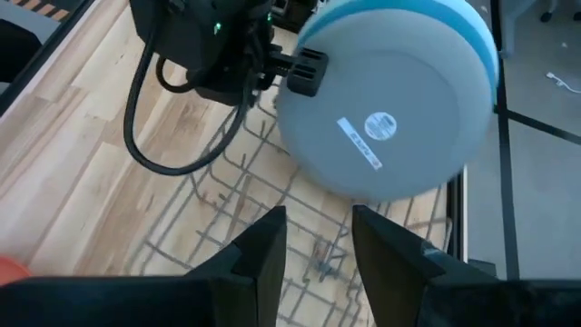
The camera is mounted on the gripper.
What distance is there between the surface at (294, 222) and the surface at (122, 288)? 43.5 cm
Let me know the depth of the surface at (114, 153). 44.3 cm
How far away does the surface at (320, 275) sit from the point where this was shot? 44.0 cm
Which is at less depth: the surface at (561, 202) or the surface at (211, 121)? the surface at (211, 121)
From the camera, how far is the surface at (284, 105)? 35.2 cm
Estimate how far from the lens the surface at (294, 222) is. 46.3 cm
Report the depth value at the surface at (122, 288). 3.5 cm
